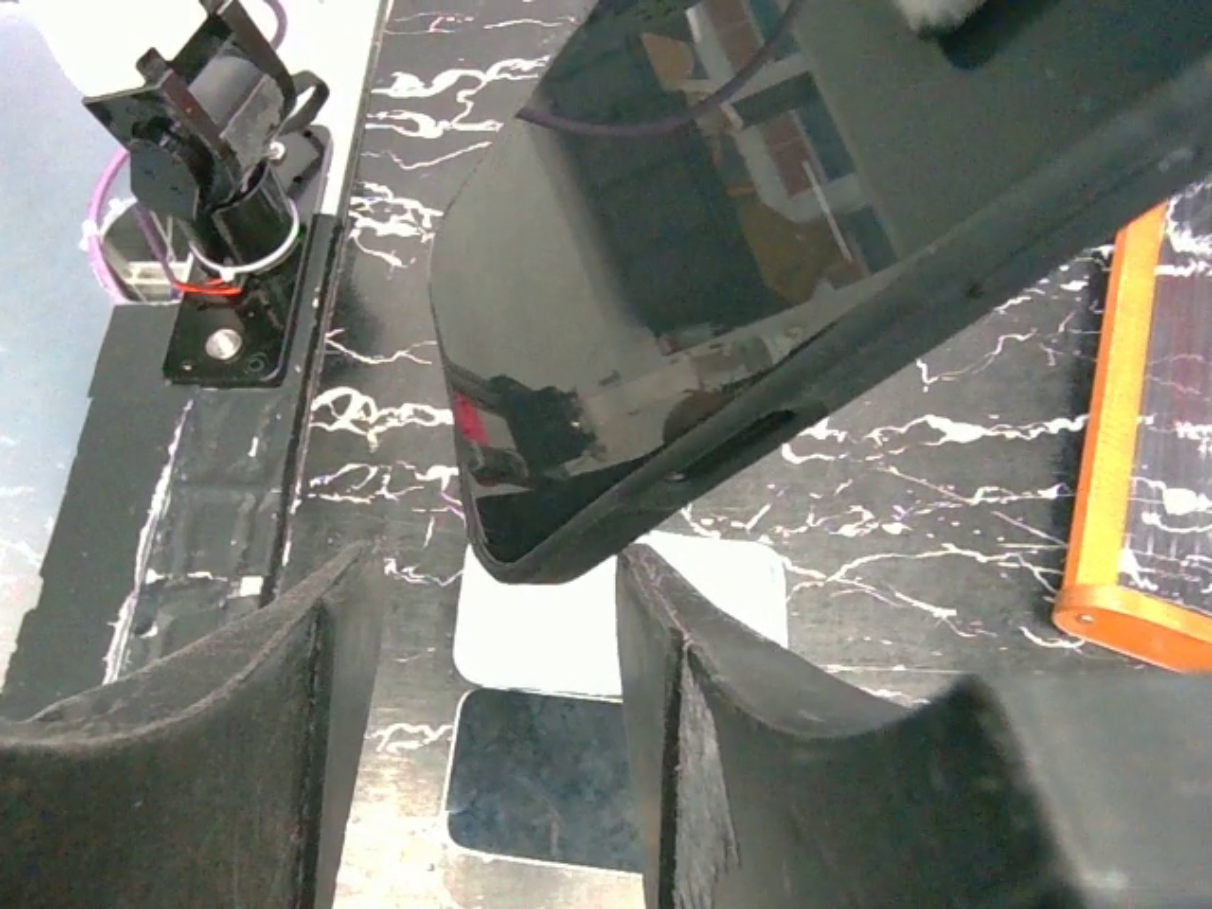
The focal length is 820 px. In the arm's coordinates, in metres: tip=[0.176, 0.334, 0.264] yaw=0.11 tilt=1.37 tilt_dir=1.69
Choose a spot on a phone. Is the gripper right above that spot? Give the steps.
Phone: at (707, 260)
Where the gripper would land: (496, 560)
Gap right in the image ≈ 0.030 m
Gap up in the image ≈ 0.009 m
Image right, in the arm's axes = (cos(yaw), sin(yaw)) = (cos(0.11), sin(0.11)) = (0.994, 0.110)
Image up, in the arm's axes = (-sin(yaw), cos(yaw)) = (-0.110, 0.994)
Move = gap right × image right + gap up × image up = 0.030 × (0.994, 0.110) + 0.009 × (-0.110, 0.994) = (0.029, 0.012) m
New position = tip + move = (0.176, 0.334) + (0.029, 0.012) = (0.205, 0.346) m
Length of the move = √(0.029² + 0.012²) = 0.031 m
Lined up (within 0.02 m)? 0.031 ≥ 0.02, so no
